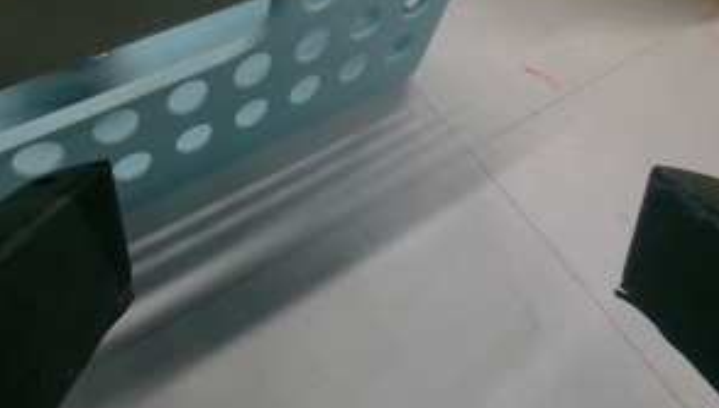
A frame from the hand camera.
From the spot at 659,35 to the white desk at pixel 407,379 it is 157 millimetres.
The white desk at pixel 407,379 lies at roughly 125 millimetres from the camera.
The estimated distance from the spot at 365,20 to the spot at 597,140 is 87 millimetres.
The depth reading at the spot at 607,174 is 164 millimetres.
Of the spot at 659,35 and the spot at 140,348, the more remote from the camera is the spot at 659,35.
